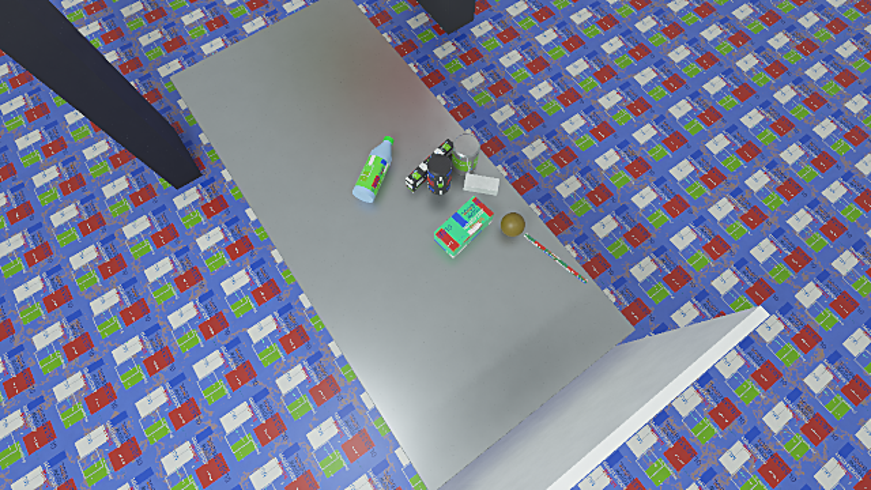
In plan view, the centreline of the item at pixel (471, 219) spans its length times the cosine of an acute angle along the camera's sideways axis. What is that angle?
~45°
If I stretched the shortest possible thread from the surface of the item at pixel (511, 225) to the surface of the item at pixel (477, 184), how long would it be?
~7.6 centimetres
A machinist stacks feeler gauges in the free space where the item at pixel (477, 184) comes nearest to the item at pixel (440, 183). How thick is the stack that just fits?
~3.9 centimetres
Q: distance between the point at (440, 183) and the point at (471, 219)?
~13.2 centimetres
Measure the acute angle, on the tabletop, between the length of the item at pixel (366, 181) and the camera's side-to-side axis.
~70°
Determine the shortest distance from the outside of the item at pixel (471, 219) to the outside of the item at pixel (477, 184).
~4.2 centimetres
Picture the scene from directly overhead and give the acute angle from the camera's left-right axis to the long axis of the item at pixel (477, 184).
~11°
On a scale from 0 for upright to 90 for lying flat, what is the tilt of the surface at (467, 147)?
~88°
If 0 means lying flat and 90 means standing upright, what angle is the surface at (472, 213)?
~0°
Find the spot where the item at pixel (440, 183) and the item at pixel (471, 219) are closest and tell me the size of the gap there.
~7.8 centimetres
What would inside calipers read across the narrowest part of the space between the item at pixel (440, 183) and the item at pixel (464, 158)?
~2.9 centimetres
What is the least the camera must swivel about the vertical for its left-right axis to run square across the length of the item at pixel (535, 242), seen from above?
~48°
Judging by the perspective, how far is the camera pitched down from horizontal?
~71°
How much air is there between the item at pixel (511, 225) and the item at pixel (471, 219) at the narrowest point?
~2.5 centimetres
